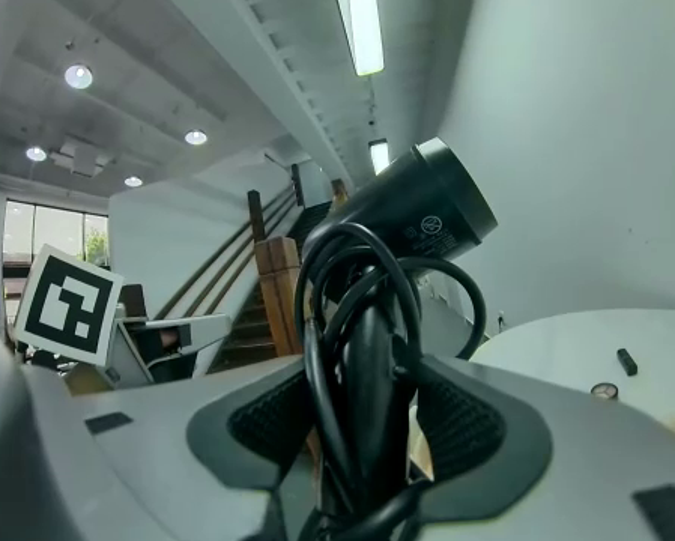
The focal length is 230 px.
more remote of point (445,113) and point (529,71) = point (445,113)
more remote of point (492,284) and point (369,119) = point (369,119)
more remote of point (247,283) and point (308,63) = point (247,283)
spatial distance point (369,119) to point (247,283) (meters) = 2.7
